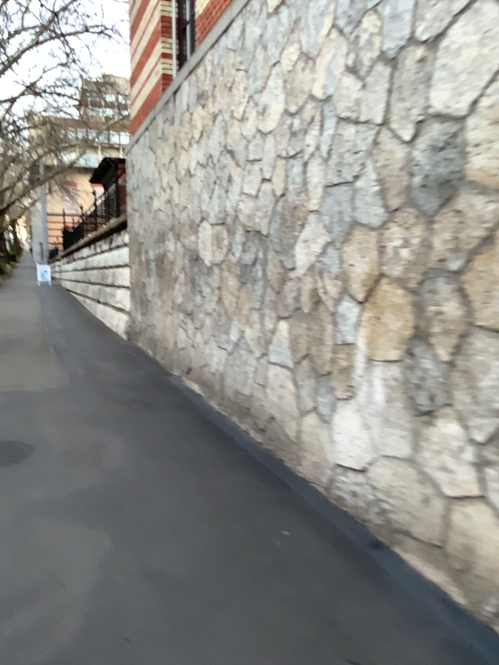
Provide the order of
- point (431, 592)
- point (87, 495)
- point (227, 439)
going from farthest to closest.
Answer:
point (227, 439)
point (87, 495)
point (431, 592)

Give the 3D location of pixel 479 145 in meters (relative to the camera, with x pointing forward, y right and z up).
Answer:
(2.29, 0.94, 0.77)

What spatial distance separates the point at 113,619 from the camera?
2443 millimetres

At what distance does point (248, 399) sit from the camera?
4963 mm

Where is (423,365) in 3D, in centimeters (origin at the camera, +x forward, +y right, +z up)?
(269, 84, -16)

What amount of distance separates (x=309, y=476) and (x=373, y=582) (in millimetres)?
1279

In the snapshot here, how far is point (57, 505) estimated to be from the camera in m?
3.59

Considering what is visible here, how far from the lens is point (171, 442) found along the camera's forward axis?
4.78 m

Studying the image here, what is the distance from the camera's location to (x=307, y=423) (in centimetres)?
392

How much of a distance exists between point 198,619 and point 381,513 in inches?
45.9

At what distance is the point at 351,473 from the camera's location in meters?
3.37

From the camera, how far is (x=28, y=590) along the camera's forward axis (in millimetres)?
2687

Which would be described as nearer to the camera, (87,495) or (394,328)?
(394,328)

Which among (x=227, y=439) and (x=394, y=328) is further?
(x=227, y=439)

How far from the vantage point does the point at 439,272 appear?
99.9 inches

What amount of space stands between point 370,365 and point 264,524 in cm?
112

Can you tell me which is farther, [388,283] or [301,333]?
[301,333]

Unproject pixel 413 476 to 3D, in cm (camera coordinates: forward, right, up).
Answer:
(280, 81, -72)

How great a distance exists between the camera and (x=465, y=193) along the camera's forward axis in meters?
2.36

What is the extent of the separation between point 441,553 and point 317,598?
2.01ft

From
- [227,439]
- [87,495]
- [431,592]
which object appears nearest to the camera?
[431,592]

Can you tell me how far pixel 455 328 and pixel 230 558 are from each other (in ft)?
5.32

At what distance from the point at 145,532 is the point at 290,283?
190 cm
